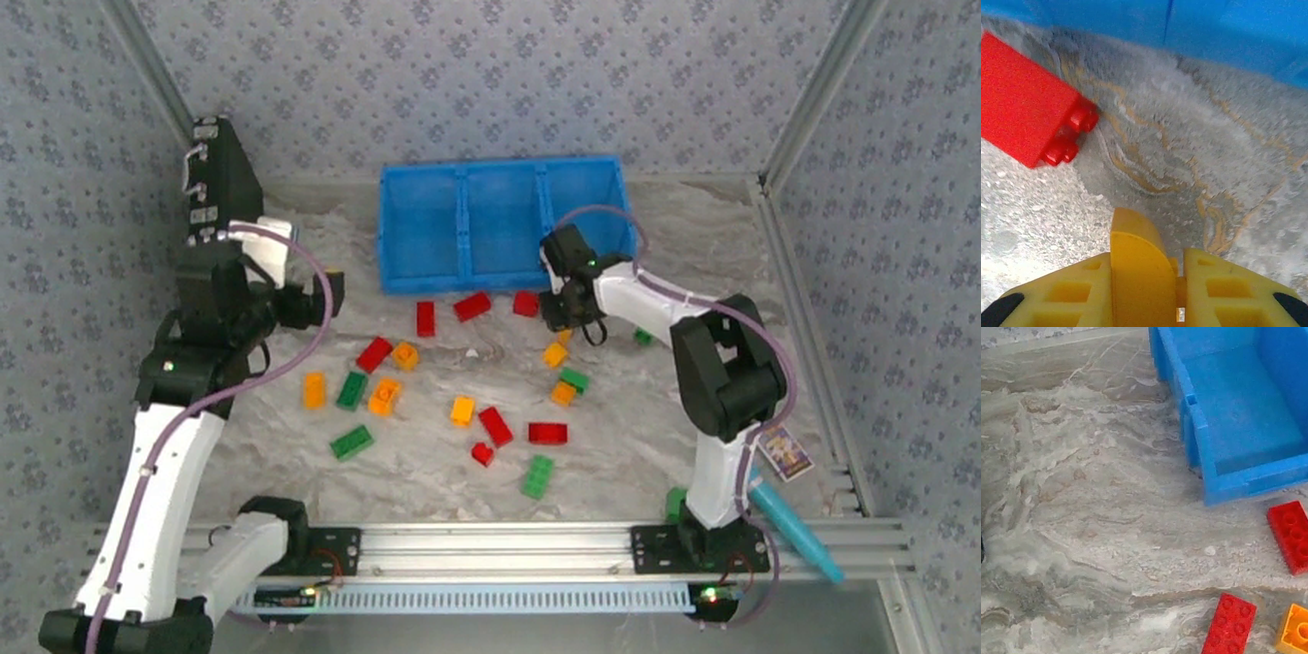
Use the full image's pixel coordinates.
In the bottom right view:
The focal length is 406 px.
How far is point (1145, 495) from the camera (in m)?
0.439
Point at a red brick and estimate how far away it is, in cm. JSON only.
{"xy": [1227, 635], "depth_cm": 33.8}
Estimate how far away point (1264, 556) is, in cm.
39.3
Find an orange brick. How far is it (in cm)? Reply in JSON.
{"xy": [1305, 633], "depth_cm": 32.4}
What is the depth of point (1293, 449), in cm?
45.7
